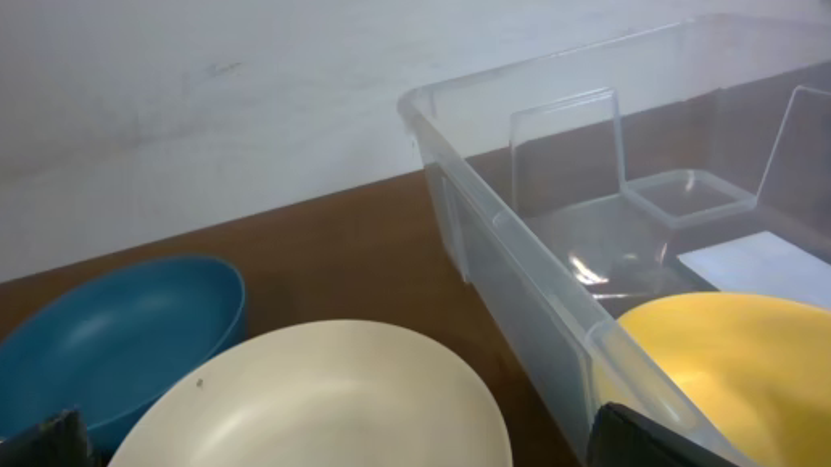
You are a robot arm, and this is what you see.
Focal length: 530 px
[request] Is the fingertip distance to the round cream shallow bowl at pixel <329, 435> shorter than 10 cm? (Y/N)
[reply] N
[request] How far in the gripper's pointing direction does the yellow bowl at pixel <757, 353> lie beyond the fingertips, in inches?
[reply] around 5.2 in
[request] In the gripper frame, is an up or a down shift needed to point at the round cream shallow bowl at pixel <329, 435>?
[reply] down
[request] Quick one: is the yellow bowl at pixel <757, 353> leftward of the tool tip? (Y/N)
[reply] N
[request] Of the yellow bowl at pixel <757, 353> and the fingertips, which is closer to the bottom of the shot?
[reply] the fingertips
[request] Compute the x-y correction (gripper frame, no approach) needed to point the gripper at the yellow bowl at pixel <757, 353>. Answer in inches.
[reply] 7.9 in to the right; 3.3 in down
